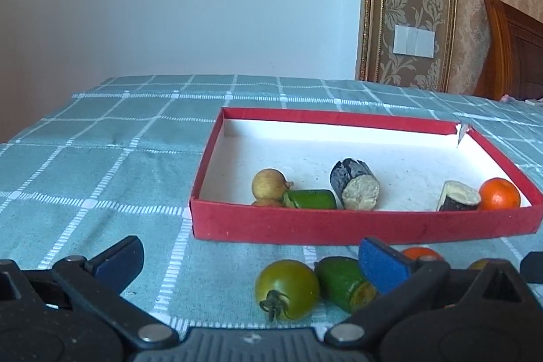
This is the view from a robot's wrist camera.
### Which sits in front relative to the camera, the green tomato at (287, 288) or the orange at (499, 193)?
the green tomato

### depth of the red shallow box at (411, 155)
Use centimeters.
35 centimeters

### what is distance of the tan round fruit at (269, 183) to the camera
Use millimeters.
245 millimeters

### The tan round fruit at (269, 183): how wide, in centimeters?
3 centimeters

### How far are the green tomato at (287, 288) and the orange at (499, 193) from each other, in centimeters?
22 centimeters

